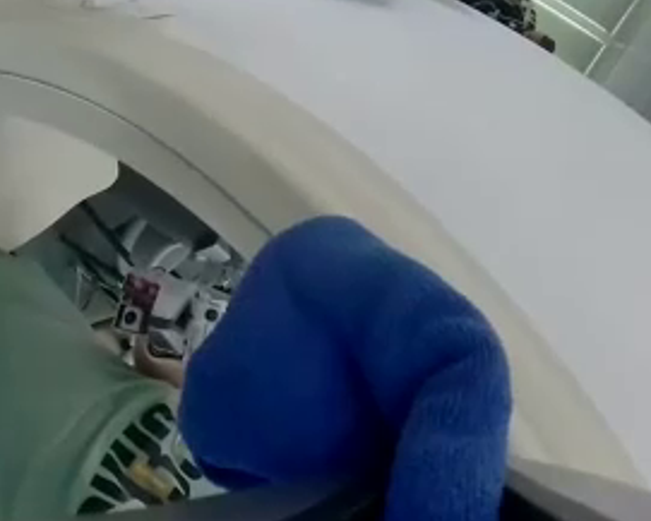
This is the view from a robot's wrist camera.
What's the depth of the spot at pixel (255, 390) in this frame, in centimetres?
11.6
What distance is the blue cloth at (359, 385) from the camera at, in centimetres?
10.4
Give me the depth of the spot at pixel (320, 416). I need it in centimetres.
10.7
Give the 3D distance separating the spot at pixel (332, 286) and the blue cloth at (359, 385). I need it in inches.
1.2
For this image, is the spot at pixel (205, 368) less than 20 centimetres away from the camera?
yes
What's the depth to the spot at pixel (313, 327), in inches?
4.4
